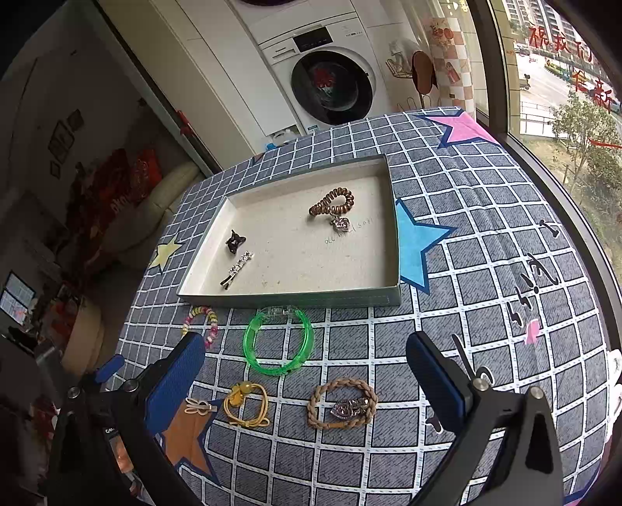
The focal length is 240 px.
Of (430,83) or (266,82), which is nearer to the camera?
(430,83)

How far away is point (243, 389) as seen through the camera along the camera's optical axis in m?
0.212

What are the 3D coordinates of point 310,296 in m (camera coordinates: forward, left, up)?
(0.220, -0.006, -0.028)

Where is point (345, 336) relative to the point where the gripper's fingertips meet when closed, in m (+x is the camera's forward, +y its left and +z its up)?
(0.084, -0.037, -0.029)

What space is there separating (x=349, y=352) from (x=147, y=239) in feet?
4.791

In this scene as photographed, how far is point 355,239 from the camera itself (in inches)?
10.57

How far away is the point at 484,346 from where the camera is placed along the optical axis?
0.491 feet

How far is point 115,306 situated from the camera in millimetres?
1609

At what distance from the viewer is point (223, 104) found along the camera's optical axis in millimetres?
989

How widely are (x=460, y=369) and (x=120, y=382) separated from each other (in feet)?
1.652

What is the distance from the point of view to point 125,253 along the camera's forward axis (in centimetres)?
138.6

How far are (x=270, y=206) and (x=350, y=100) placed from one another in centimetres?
109.4

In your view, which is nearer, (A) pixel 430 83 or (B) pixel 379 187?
(B) pixel 379 187

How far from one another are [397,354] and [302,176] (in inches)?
11.26

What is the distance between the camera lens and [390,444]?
0.141 meters

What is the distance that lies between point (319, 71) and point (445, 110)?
3.158 feet

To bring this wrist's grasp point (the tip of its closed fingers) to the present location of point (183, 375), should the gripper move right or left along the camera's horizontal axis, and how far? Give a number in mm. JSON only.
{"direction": "left", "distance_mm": 52}

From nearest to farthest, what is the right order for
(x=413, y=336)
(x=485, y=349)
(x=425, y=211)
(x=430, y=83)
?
1. (x=413, y=336)
2. (x=485, y=349)
3. (x=425, y=211)
4. (x=430, y=83)

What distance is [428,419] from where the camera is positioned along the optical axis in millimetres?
141

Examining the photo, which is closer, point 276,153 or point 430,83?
point 276,153

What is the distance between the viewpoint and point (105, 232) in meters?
1.431

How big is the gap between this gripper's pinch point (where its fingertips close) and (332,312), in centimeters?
10.9

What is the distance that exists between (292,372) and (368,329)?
0.083m

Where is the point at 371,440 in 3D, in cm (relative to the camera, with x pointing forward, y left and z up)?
(14.9, -5.3, -14.0)

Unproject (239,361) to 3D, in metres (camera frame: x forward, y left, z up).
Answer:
(0.243, 0.072, -0.105)

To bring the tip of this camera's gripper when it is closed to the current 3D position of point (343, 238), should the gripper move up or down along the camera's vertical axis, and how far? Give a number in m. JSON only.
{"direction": "up", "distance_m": 0.069}

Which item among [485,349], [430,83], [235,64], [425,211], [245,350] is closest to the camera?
[485,349]
